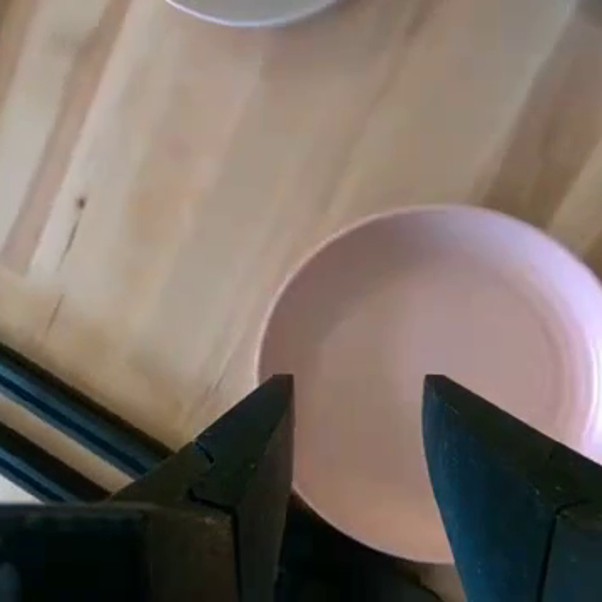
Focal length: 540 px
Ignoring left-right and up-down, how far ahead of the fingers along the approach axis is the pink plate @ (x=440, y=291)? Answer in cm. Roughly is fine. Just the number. 19
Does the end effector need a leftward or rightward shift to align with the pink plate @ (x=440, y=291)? right
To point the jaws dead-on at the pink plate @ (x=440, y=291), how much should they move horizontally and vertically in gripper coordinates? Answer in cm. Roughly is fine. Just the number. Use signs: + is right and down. [6, 4]
